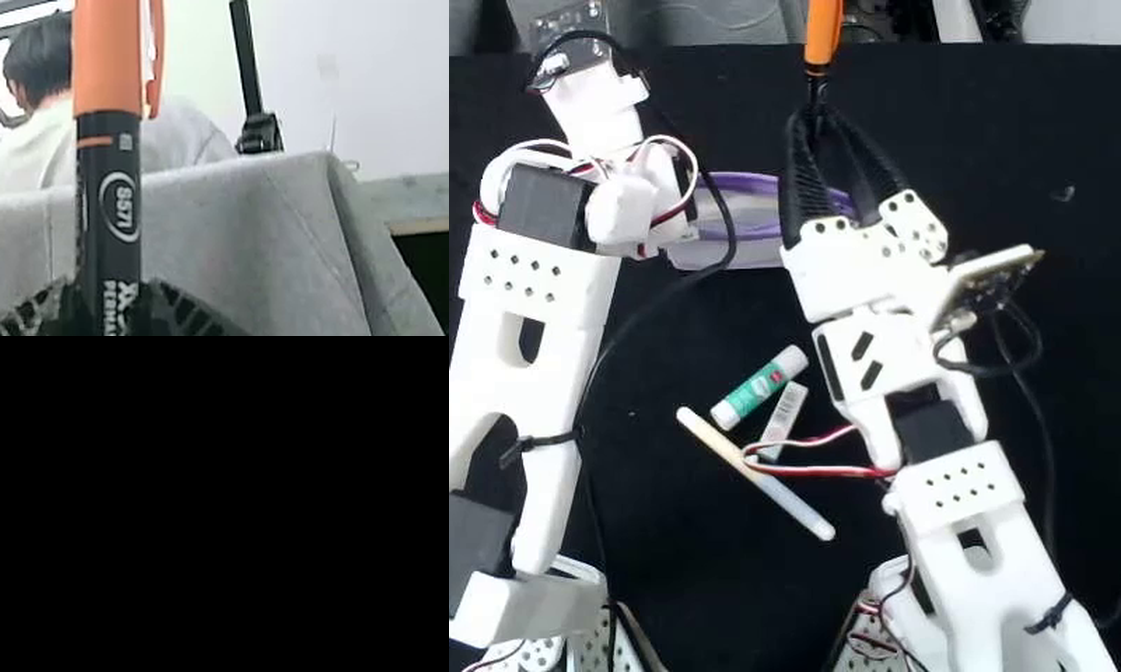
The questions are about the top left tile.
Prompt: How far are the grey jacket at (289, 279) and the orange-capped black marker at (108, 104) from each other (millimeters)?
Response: 476 millimeters.

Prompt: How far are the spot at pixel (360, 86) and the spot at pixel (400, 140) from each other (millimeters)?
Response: 171 millimeters.

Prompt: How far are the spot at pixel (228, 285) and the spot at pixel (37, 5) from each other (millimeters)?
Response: 1864 millimeters.

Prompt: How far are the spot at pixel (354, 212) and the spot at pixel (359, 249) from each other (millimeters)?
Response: 31 millimeters.

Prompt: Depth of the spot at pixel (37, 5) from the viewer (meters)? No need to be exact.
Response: 2.25 meters.

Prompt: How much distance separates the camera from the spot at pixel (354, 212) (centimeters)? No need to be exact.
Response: 61 centimeters.

